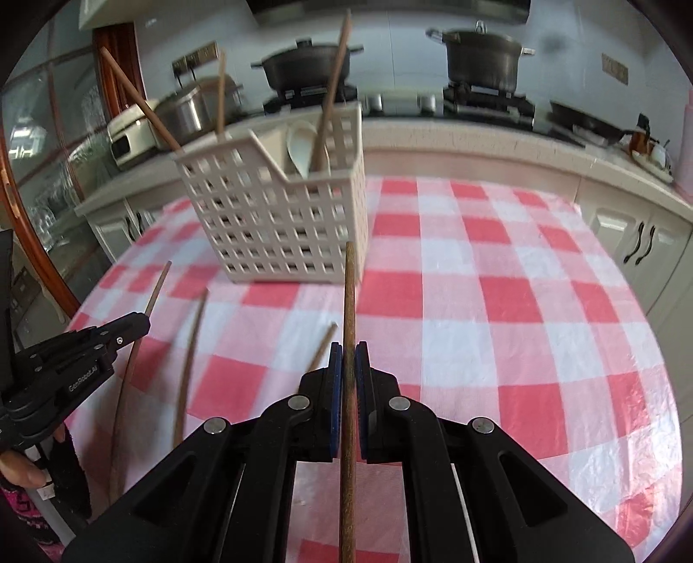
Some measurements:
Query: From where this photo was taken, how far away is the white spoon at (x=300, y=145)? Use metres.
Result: 0.222 metres.
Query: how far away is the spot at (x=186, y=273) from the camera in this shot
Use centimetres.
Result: 29.3 centimetres.
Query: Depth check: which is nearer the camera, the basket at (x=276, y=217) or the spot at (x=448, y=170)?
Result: The basket at (x=276, y=217).
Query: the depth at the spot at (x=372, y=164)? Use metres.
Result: 0.415 metres.
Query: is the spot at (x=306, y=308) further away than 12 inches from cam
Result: No.
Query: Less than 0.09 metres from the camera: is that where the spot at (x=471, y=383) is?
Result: No.
